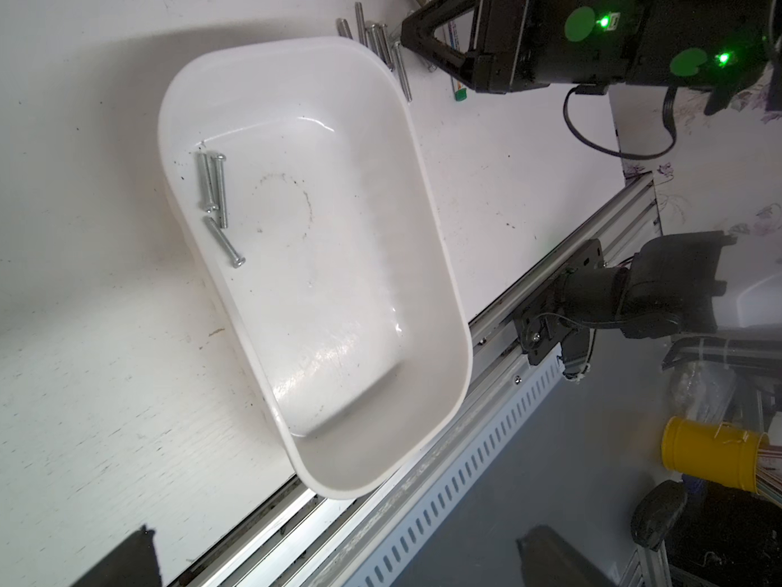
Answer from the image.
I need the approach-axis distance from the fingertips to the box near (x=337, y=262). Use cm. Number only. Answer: 22.1
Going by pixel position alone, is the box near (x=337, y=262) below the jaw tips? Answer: no
